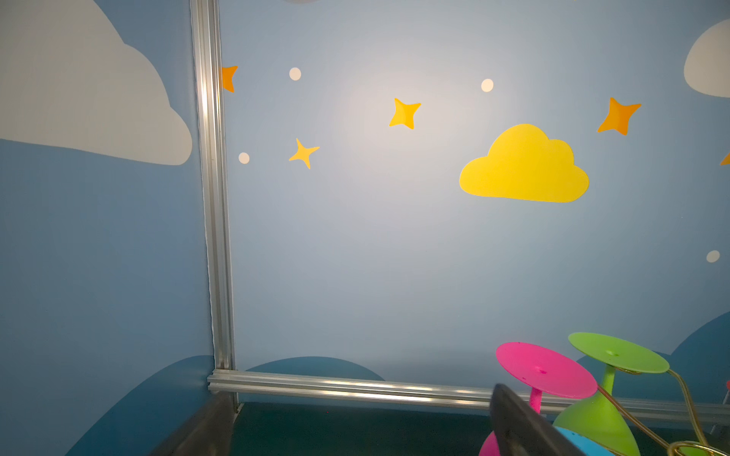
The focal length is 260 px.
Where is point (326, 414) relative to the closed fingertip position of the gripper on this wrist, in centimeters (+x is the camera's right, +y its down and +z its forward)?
(-7.3, 28.6, 48.7)

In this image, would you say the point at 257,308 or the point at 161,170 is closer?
the point at 161,170

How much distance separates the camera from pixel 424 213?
515mm

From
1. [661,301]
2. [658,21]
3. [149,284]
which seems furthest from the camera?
[661,301]

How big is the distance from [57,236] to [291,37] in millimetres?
430

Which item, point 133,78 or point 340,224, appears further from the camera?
point 340,224

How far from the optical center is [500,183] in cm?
50.0

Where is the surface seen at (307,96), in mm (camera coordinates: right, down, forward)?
(-95, -269, 471)

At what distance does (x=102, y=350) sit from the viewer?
32.1cm

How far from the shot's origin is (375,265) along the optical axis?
540 millimetres

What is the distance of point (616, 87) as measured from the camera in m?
0.459

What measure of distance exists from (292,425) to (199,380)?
0.210m

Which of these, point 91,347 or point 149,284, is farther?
point 149,284

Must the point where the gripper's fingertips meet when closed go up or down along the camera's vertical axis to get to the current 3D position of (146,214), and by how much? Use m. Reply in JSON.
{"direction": "up", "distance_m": 0.104}

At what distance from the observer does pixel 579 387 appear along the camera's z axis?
0.213m

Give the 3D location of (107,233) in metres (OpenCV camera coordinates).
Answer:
(-0.311, -0.025, 0.317)

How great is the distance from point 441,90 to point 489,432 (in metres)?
0.668

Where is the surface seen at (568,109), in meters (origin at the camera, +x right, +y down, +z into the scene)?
(0.383, -0.247, 0.469)

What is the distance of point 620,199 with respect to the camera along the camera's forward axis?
1.653ft

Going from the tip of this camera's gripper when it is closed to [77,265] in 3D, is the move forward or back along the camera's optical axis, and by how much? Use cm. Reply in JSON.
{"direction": "forward", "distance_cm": 19.2}

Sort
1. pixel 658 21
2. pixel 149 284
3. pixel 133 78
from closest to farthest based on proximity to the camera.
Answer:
pixel 133 78 → pixel 149 284 → pixel 658 21

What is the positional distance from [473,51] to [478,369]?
23.74 inches

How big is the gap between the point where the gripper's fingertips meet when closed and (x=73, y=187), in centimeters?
37.7

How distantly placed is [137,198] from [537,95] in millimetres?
667

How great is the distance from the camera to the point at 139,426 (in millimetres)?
376

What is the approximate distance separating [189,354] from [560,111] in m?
0.806

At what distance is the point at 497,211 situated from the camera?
512 mm
